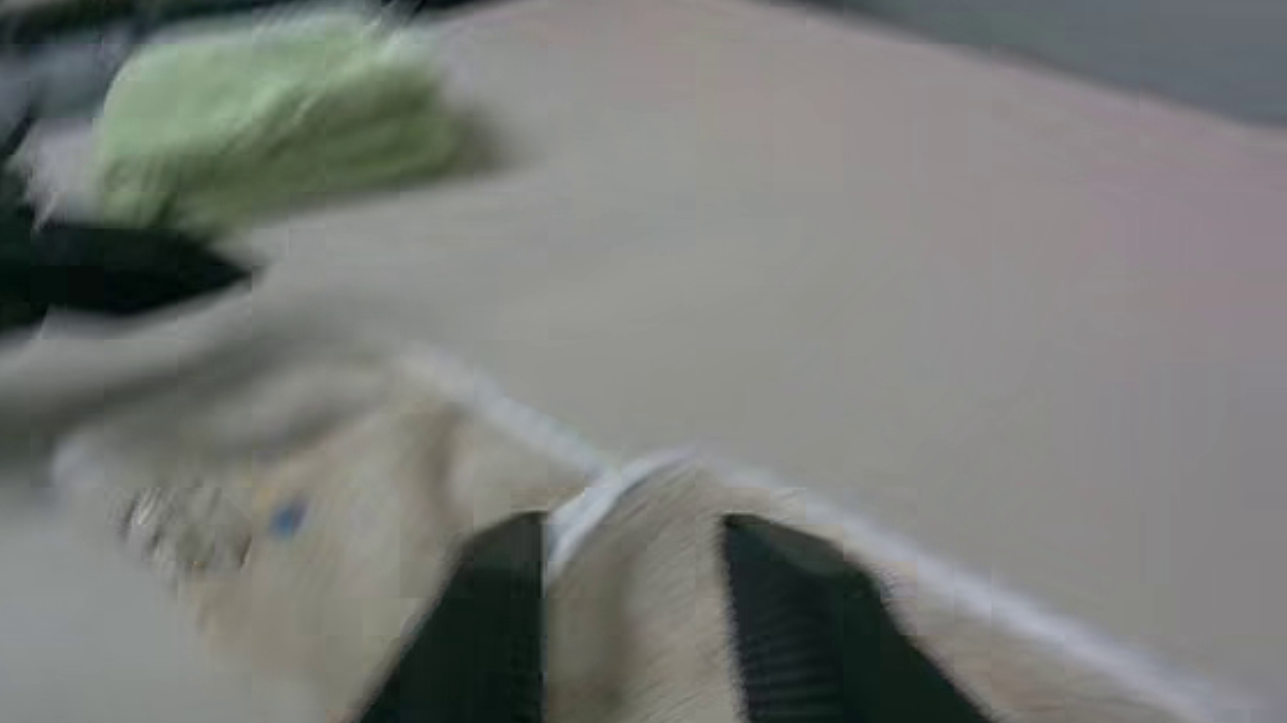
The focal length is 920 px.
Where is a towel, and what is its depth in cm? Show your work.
Position in the image: (220, 128)
Edge pixels: (97, 161), (435, 76)
Apparent span = √((435 − 97)² + (161 − 76)²) = 349 px
Actual span ≈ 17.2 cm
Depth = focal length × actual span ÷ apparent span = 920 × 17.2 ÷ 349 = 45.3 cm
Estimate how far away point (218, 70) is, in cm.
47.1
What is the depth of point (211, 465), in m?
0.280
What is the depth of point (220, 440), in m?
0.289
